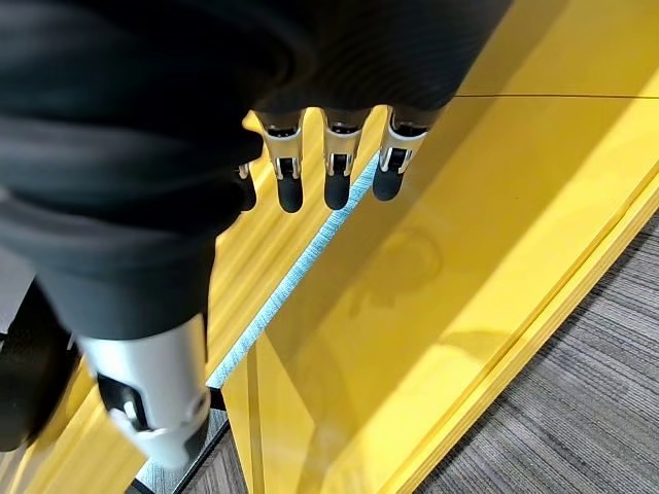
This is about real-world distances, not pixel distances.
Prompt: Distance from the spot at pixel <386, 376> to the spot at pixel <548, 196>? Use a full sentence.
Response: distance from the spot at pixel <548, 196> to the spot at pixel <386, 376> is roughly 290 millimeters

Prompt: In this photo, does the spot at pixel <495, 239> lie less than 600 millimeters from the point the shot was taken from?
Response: yes

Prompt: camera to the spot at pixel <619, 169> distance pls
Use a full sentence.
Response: In camera coordinates, the spot at pixel <619, 169> has a depth of 331 millimeters.

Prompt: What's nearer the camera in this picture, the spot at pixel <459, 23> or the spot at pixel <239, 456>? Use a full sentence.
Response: In this photo, of the spot at pixel <459, 23> and the spot at pixel <239, 456>, the one closer to the camera is the spot at pixel <459, 23>.

